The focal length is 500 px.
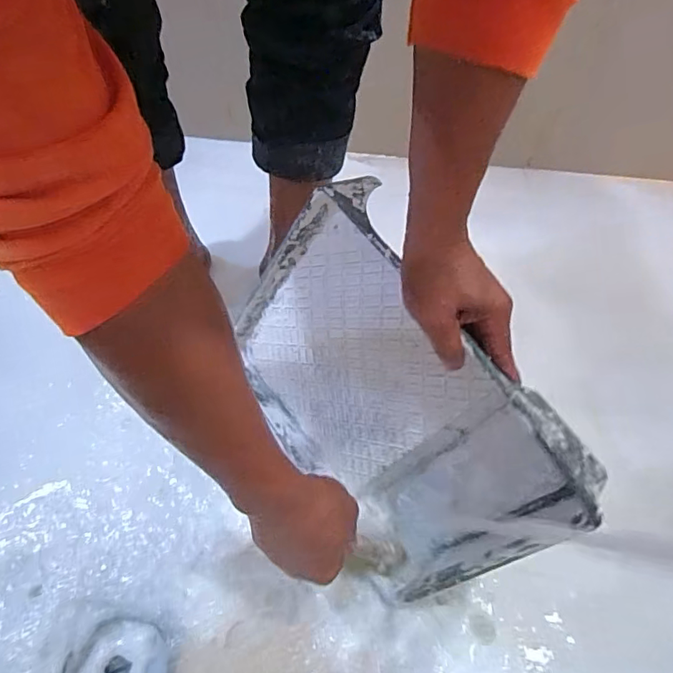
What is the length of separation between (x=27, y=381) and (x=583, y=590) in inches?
30.04

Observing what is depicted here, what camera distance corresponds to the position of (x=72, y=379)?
700 millimetres

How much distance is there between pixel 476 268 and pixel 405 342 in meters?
0.115

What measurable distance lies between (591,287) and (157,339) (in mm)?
760

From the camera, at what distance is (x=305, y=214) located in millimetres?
498

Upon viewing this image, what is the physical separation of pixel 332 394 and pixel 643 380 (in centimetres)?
48.2

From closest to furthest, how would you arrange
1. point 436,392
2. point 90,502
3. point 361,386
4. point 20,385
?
point 436,392 < point 361,386 < point 90,502 < point 20,385

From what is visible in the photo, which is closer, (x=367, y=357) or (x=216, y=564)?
(x=367, y=357)

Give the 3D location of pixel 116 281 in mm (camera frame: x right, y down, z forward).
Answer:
(-114, -28, 249)

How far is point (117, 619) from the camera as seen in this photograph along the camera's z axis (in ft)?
1.794

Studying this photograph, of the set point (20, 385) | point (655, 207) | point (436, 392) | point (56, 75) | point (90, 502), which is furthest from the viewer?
point (655, 207)

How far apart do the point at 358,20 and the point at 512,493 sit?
1.561 feet

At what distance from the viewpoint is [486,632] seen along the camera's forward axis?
57.0cm

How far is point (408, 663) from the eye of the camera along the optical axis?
1.798 ft

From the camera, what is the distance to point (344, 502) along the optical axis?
0.416 metres

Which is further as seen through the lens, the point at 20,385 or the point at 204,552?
the point at 20,385

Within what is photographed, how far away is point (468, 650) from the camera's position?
55.9 cm

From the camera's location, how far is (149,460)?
630mm

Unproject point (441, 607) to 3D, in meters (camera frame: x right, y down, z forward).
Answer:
(0.112, 0.294, 0.577)

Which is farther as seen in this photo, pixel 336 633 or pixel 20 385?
pixel 20 385

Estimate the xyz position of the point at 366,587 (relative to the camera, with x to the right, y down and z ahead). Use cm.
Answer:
(3.1, 27.8, 57.7)

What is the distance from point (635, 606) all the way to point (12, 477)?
74.2 centimetres

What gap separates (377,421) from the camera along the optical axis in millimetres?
542
